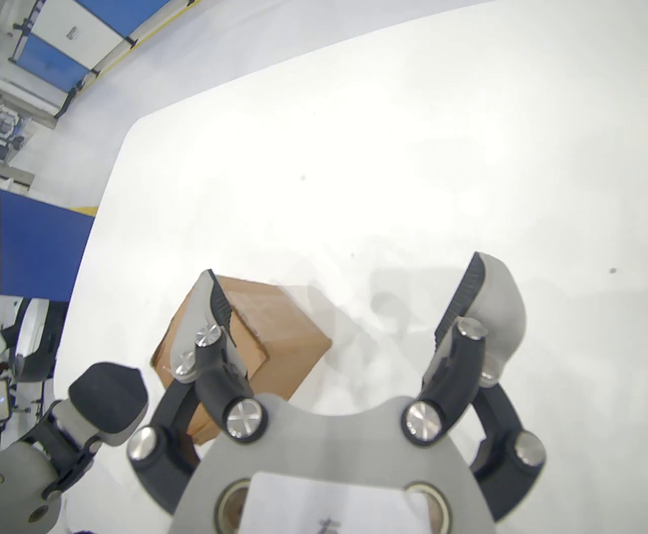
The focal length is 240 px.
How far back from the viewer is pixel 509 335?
0.266 ft

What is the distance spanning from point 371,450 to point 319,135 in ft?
0.908

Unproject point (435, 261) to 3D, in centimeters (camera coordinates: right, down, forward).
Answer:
(7.8, 0.3, 18.4)

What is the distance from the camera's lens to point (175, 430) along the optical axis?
0.066 m

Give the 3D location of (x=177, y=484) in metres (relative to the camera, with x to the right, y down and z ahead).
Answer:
(-0.038, 0.055, 0.054)

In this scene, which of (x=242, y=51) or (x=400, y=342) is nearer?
(x=400, y=342)

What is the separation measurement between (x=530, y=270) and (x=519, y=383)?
0.235ft

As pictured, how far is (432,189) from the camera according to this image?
198mm

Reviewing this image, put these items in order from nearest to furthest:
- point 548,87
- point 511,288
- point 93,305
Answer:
point 511,288 < point 548,87 < point 93,305

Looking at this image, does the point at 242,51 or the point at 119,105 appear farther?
the point at 119,105

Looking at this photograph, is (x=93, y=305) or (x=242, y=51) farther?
(x=242, y=51)

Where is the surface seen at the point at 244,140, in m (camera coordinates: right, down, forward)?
(-0.118, -0.157, 0.319)

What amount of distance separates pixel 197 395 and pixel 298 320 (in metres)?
0.120

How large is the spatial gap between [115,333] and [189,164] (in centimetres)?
28.5

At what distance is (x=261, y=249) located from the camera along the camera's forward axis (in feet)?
0.853

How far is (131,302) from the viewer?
34.7 cm

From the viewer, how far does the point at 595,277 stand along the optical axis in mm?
143

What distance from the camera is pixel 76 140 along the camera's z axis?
315.7cm

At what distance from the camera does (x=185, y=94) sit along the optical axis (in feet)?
6.375

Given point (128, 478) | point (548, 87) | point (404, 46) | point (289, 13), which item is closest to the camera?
point (548, 87)

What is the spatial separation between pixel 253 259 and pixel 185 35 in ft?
11.301

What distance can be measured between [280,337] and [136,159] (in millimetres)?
536

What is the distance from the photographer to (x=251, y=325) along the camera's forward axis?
14.2 cm
